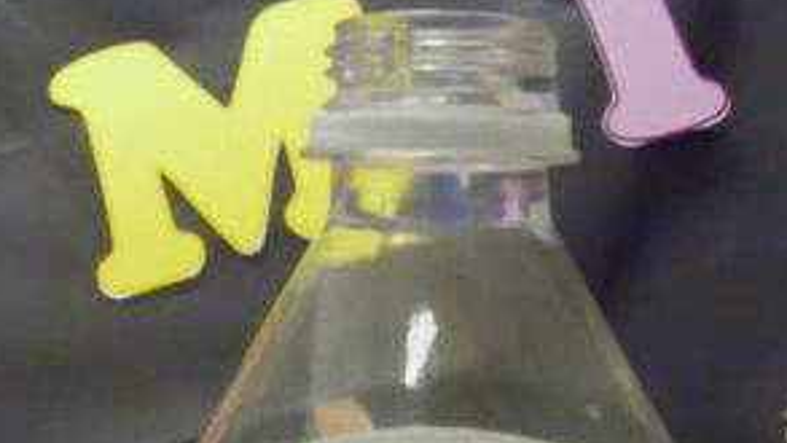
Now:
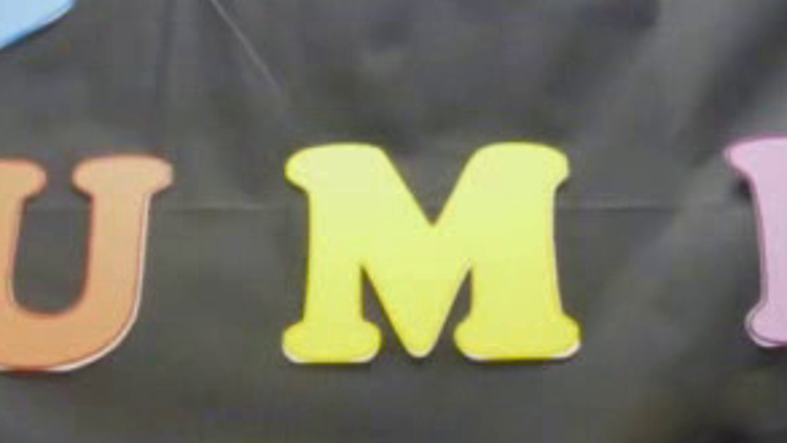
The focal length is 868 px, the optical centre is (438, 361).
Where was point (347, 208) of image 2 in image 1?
[128, 115]
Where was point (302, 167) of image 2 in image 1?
[67, 87]
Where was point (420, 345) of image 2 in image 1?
[249, 240]
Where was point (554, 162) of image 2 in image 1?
[344, 6]
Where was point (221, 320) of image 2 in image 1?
[26, 277]
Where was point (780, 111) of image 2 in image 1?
out of view
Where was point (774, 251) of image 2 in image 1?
[612, 44]
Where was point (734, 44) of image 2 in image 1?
out of view
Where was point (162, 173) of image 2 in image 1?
out of view
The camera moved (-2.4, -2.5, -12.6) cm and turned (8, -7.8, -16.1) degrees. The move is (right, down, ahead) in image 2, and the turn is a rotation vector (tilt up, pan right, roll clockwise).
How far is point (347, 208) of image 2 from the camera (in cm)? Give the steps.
Match in image 1: (128, 115)
Lens distortion: too large to triangulate
Estimated depth ≈ 96.9 cm
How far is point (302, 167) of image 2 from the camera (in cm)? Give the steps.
Match in image 1: (67, 87)
Lens distortion: too large to triangulate
Estimated depth ≈ 97.2 cm
